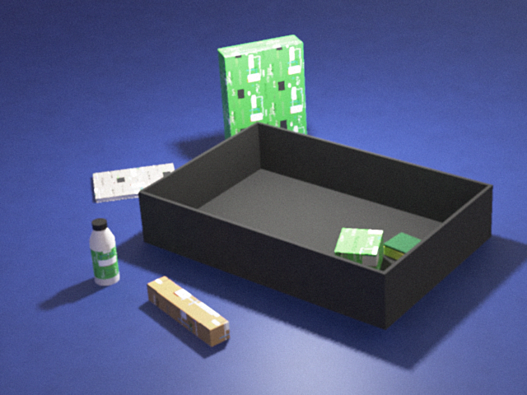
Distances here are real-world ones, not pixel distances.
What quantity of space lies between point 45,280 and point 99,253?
0.480 feet

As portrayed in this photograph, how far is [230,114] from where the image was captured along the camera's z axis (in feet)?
9.014

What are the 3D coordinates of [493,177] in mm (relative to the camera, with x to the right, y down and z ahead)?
(514, -45, 2725)

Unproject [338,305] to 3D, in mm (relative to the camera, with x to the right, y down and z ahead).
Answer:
(141, 202, 2274)

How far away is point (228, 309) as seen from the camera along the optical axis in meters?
2.317

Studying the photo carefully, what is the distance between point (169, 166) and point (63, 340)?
27.26 inches

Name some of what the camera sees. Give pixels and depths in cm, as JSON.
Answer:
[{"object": "bottle", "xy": [103, 253], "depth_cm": 238.2}]

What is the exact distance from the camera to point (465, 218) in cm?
237.7

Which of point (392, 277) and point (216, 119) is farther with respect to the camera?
point (216, 119)

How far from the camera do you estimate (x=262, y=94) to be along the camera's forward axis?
2.753 m

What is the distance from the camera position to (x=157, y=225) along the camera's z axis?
2.509 m

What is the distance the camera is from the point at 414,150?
112.94 inches

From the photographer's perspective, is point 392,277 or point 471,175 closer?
point 392,277

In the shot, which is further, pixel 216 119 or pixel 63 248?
pixel 216 119

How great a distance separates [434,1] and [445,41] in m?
0.346

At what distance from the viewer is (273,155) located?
2779 millimetres

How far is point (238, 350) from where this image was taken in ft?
7.206

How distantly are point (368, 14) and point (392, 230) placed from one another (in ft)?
4.354
